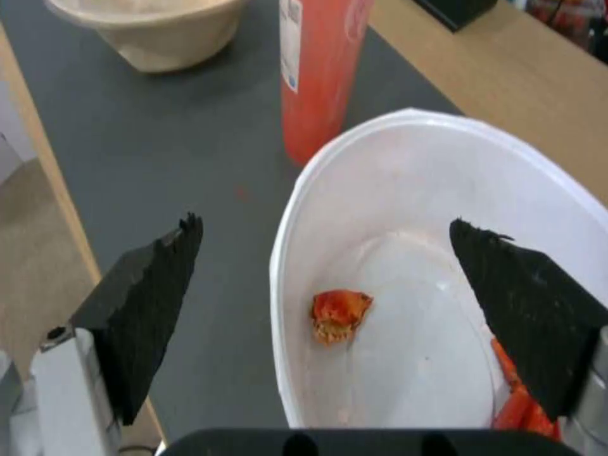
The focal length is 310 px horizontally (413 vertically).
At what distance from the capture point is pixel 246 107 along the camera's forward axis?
343 mm

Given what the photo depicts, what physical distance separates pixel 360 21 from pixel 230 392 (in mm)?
224

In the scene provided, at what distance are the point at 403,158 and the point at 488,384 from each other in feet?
0.49

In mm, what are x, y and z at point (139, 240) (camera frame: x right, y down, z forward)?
(-141, 7, 264)

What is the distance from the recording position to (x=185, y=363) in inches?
8.90

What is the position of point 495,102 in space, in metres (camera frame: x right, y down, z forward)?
(0.247, -0.123, 0.395)

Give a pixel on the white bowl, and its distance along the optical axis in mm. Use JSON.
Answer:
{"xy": [444, 189], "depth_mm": 253}

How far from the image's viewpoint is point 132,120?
1.059 feet

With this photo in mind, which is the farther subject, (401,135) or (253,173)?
(253,173)

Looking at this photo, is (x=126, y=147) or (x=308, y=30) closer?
(x=308, y=30)

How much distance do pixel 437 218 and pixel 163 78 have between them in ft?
1.04

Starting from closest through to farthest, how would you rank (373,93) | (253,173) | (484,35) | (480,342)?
1. (480,342)
2. (253,173)
3. (373,93)
4. (484,35)

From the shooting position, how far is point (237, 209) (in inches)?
11.26

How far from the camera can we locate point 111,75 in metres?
0.35

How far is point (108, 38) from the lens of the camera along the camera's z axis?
30.7 cm

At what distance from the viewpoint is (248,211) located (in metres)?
0.29

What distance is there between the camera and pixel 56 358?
0.210 feet

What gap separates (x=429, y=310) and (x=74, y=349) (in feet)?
0.83
